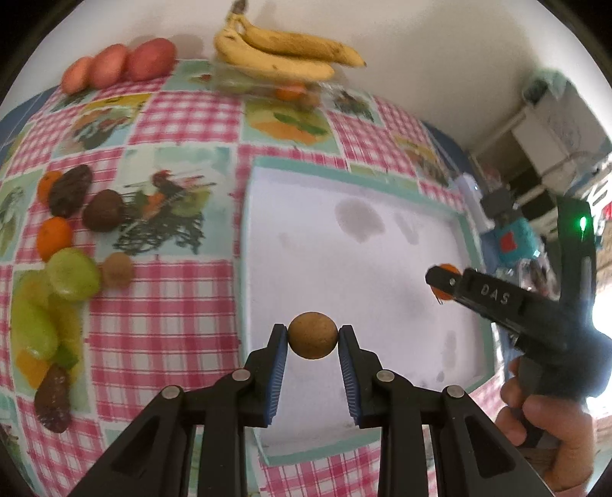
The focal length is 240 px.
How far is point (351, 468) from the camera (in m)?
0.148
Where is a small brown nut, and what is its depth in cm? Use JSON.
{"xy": [313, 333], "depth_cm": 11.0}
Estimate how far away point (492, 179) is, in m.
0.467
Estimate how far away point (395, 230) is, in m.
0.249
